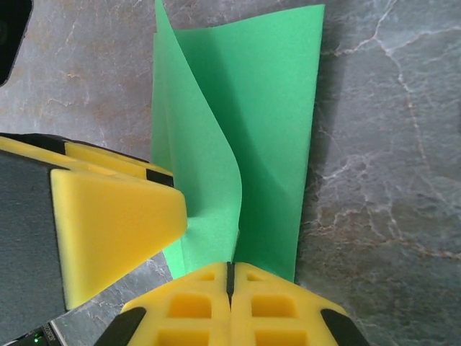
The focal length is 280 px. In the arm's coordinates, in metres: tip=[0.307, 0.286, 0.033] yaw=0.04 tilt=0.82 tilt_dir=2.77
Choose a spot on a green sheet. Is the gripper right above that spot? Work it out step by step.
Green sheet: at (233, 104)
Going straight down, the gripper lands at: (257, 264)
Offset right in the picture: about -0.011 m
Offset up in the picture: about 0.057 m
Picture right, in the arm's axes = (cos(yaw), sin(yaw)) = (cos(0.04), sin(0.04)) = (0.999, 0.040)
Picture up, in the arm's axes = (-sin(yaw), cos(yaw)) = (-0.040, 0.999)
Move = offset right * picture right + offset up * picture up = -0.011 * (0.999, 0.040) + 0.057 * (-0.040, 0.999) = (-0.013, 0.057) m
Goal = tip + move = (0.307, 0.286) + (-0.013, 0.057) = (0.294, 0.343) m
Distance to move = sqrt((-0.013)^2 + 0.057^2) = 0.058 m
Lined up (within 0.02 m)? 0.058 >= 0.02, so no
